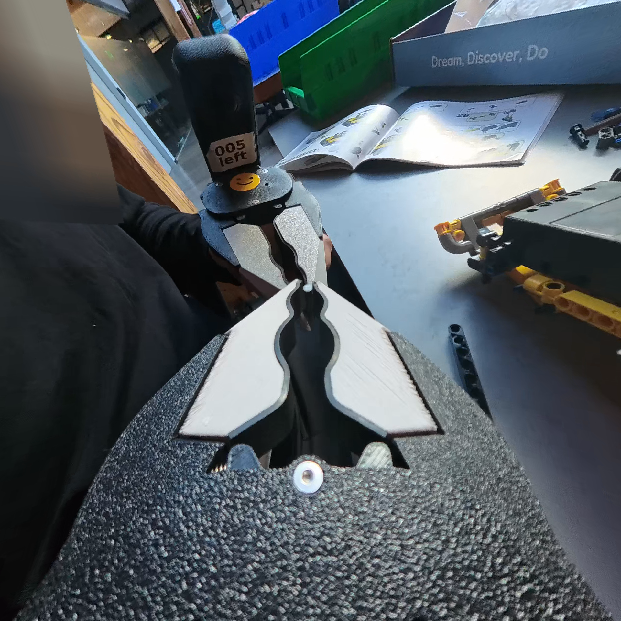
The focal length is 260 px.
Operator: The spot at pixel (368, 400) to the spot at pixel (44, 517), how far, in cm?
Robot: 19.4 centimetres
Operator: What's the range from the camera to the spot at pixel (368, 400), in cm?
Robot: 7.2 centimetres
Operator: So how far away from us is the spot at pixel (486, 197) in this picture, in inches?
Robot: 8.8 inches
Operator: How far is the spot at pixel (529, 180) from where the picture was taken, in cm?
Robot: 21.5 centimetres
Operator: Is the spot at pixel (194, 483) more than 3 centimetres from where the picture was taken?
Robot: yes
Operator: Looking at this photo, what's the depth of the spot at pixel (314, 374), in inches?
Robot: 9.7 inches
